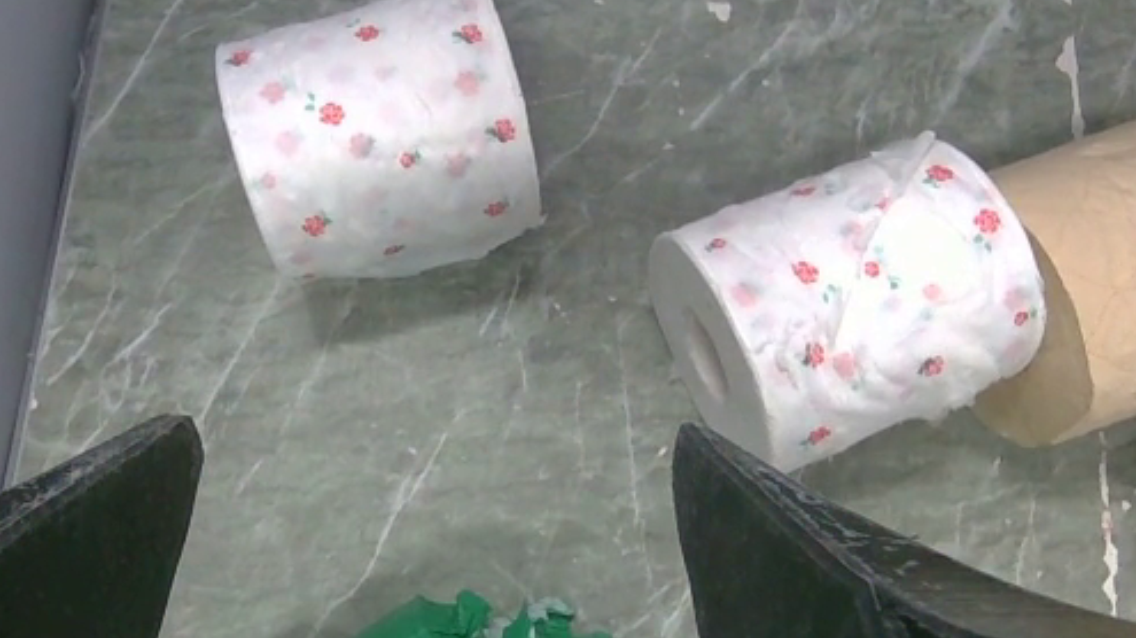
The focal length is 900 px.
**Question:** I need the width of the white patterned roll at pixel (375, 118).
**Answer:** From the image, the width of the white patterned roll at pixel (375, 118) is estimated at 0.113 m.

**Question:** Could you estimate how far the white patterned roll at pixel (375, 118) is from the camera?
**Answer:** The white patterned roll at pixel (375, 118) lies at roughly 0.346 m from the camera.

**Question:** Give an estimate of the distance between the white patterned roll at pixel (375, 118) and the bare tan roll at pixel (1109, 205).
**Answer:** As the crow flies, the white patterned roll at pixel (375, 118) to the bare tan roll at pixel (1109, 205) is 0.279 m.

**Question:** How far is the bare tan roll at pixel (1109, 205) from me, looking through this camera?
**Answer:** The bare tan roll at pixel (1109, 205) sits 0.333 m from the camera.

